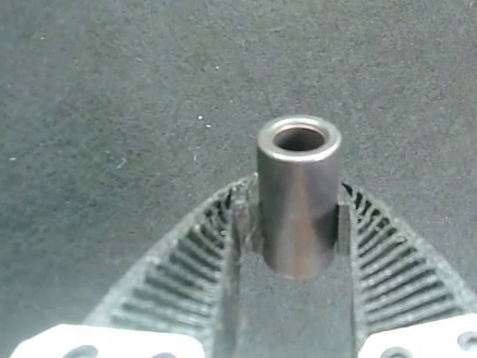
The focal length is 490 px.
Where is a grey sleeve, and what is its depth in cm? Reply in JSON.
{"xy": [297, 184], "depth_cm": 11.1}
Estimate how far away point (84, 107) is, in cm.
15.7
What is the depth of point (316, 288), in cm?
17.1
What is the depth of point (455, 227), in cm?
19.8
